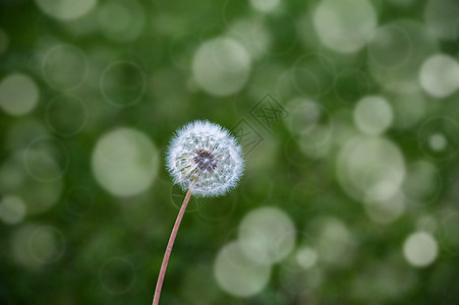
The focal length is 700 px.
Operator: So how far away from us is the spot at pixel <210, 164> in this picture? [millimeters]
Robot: 386 mm.
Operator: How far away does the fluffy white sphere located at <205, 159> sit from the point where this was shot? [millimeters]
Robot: 386 mm.
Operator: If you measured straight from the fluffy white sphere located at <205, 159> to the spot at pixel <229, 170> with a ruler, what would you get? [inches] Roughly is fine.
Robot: 1 in.
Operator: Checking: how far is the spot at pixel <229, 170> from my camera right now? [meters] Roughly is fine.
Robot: 0.40 m.
